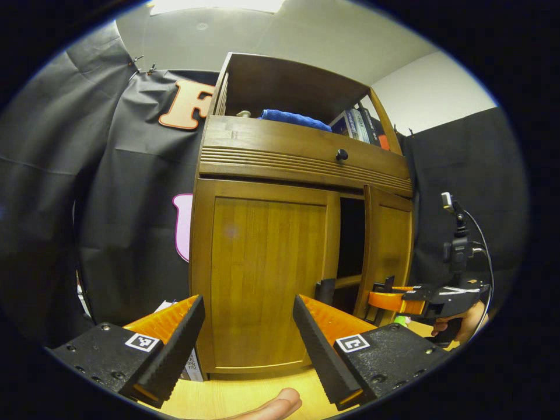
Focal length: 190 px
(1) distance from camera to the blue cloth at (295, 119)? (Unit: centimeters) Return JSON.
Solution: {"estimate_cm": 37.9}
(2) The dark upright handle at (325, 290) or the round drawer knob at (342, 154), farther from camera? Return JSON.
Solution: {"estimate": "round drawer knob"}
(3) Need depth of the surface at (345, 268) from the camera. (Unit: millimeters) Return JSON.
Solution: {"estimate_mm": 356}
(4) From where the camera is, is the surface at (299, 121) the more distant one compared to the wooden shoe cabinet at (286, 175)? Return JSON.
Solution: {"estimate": true}
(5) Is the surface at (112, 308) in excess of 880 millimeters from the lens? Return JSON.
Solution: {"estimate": false}
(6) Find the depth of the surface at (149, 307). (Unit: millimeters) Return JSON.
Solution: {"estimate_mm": 497}
